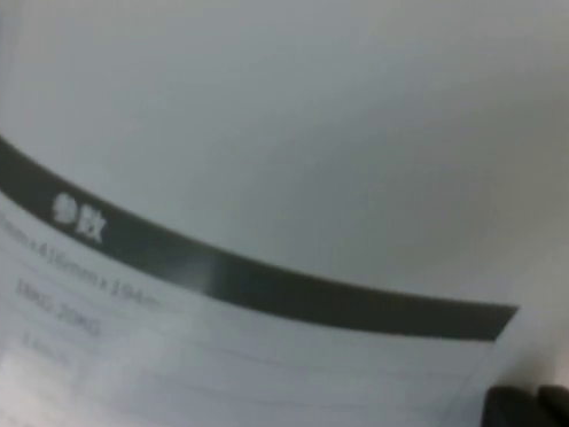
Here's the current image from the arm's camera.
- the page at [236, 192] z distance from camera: 4.2 inches
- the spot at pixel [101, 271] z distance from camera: 4.4 inches
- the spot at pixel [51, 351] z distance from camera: 4.6 inches
